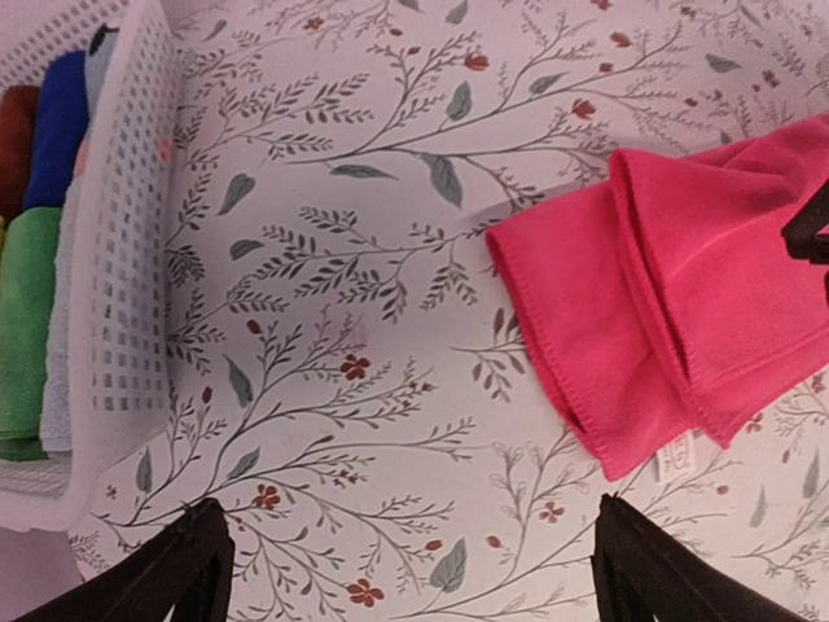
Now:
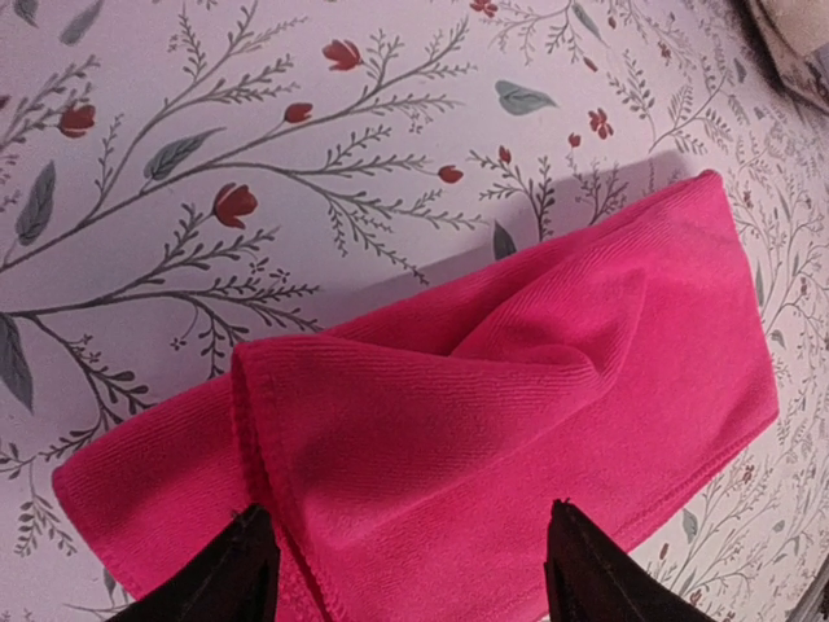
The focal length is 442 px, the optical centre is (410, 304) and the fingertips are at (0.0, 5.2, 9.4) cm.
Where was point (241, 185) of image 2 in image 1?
[585, 100]
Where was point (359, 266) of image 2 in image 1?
[653, 143]
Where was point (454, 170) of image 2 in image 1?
[693, 100]
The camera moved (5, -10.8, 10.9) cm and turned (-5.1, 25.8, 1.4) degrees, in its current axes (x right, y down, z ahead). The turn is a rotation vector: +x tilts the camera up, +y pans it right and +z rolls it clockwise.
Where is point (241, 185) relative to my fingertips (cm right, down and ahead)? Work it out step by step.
Same point in image 1: (585, 100)
Lens distortion: too large to triangulate
Depth ≈ 13.9 cm
Right of the camera ≈ -5.7 cm
Down from the camera ≈ -4.0 cm
Offset = (right, down, depth) - fingertips = (-5.7, -4.0, 13.9) - (0.0, 5.2, 9.4) = (-5.7, -9.2, 4.5) cm
Is that point where the fingertips would close? no
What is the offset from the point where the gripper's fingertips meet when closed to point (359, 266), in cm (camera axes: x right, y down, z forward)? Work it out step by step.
Same point in image 1: (653, 143)
Lens distortion: too large to triangulate
Depth ≈ 14.9 cm
Right of the camera = (x - centre x) × depth / focal length = (359 - 410) × 14.9 / 442 = -1.7 cm
Down from the camera = (y - centre y) × depth / focal length = (266 - 304) × 14.9 / 442 = -1.3 cm
Offset = (right, down, depth) - fingertips = (-1.7, -1.3, 14.9) - (0.0, 5.2, 9.4) = (-1.7, -6.5, 5.5) cm
Is that point where the fingertips would close? no
